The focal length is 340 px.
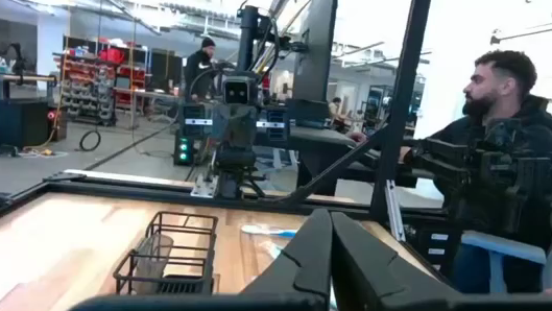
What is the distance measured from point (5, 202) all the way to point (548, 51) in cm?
378.9

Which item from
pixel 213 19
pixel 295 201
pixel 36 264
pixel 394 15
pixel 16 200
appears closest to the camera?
pixel 36 264

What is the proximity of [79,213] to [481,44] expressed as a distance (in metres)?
3.73

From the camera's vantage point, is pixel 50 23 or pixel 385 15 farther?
pixel 50 23

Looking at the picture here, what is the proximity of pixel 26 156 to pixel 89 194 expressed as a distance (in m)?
2.97

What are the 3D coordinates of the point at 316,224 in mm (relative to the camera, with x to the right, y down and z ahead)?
(11, 19, 93)

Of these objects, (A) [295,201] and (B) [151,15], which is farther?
(B) [151,15]

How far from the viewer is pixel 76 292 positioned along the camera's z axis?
0.36m

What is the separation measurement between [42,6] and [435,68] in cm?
444.5

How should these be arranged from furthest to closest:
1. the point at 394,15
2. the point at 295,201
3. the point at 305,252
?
the point at 394,15, the point at 295,201, the point at 305,252

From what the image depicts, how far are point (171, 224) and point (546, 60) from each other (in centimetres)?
360.0

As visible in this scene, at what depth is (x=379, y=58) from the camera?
3.78 metres

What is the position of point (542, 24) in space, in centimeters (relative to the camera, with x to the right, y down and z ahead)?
(236.0, -116.4, 285.1)

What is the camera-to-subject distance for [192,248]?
453 mm

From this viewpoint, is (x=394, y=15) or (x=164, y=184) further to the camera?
(x=394, y=15)

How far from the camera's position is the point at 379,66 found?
12.354 feet

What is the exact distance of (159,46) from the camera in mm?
4208

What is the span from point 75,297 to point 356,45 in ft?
12.82

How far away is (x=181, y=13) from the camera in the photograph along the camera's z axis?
4.10 meters

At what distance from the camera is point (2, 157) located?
9.416 feet

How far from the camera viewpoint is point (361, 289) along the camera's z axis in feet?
0.22

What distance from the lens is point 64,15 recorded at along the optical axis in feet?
13.44

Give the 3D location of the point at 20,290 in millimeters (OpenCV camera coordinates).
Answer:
(-258, 137, 352)
